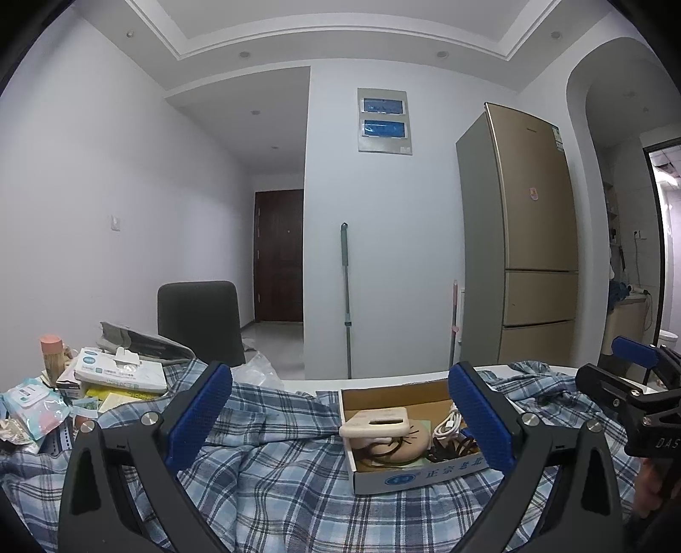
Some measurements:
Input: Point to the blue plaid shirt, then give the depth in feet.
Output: column 272, row 481, 0.7 ft
